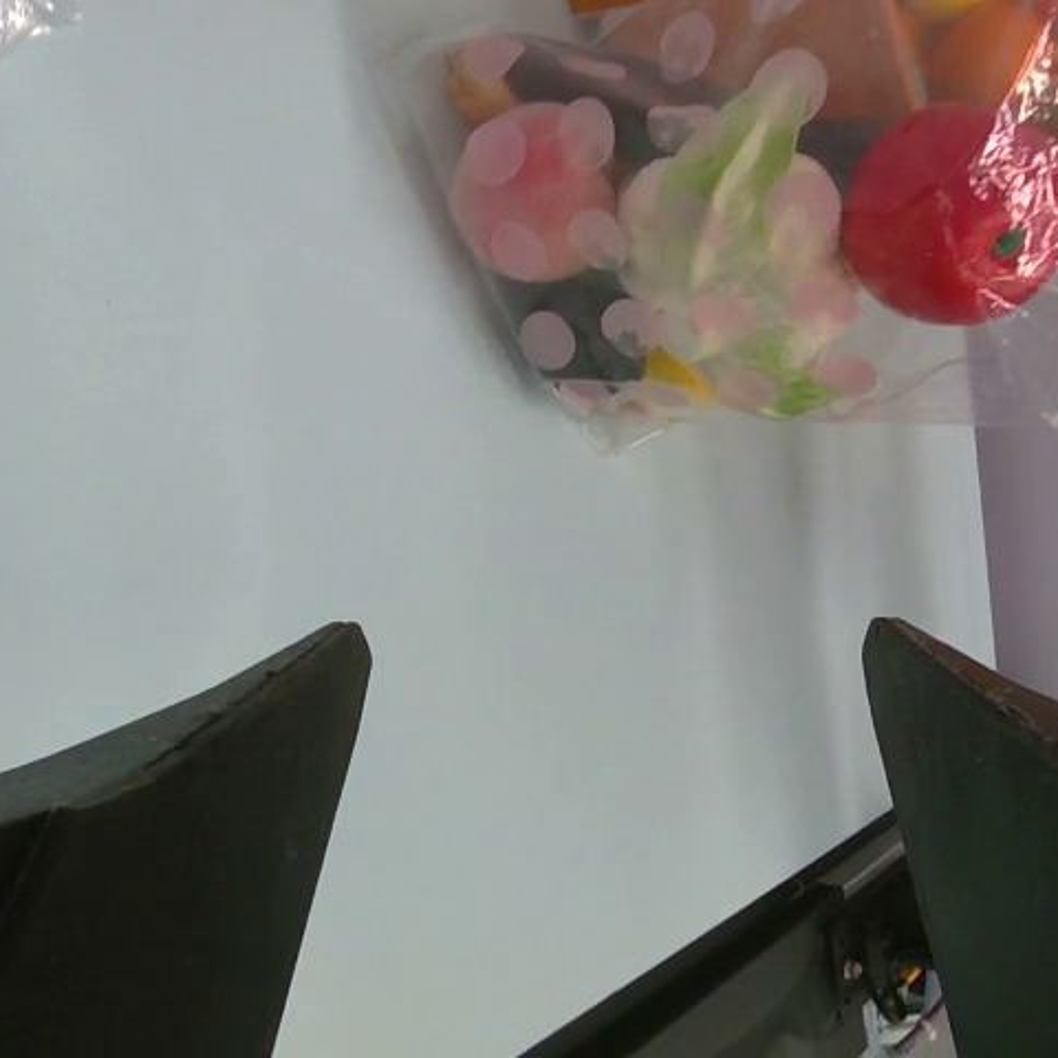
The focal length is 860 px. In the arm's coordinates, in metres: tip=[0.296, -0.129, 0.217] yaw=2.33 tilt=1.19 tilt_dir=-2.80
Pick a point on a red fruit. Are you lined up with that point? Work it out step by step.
Red fruit: pixel (964, 199)
Going straight down, the gripper lands at: (173, 632)
Gap right in the picture: about 0.174 m
Gap up in the picture: about 0.145 m
Picture right, in the arm's axes = (cos(yaw), sin(yaw)) = (cos(2.33), sin(2.33)) = (-0.688, 0.725)
Picture up, in the arm's axes = (-sin(yaw), cos(yaw)) = (-0.725, -0.688)
Move = gap right * picture right + gap up * picture up = 0.174 * (-0.688, 0.725) + 0.145 * (-0.725, -0.688) = (-0.225, 0.026) m
New position = tip + move = (0.296, -0.129) + (-0.225, 0.026) = (0.071, -0.103) m
Length of the move = sqrt((-0.225)^2 + 0.026^2) = 0.226 m
Lined up (within 0.02 m)? 0.226 >= 0.02, so no
